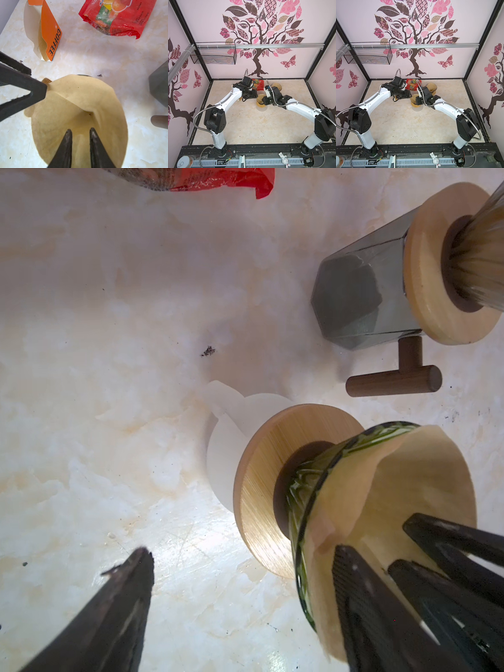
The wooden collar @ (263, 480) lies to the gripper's right.
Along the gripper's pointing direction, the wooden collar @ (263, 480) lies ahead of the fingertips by 6 cm.
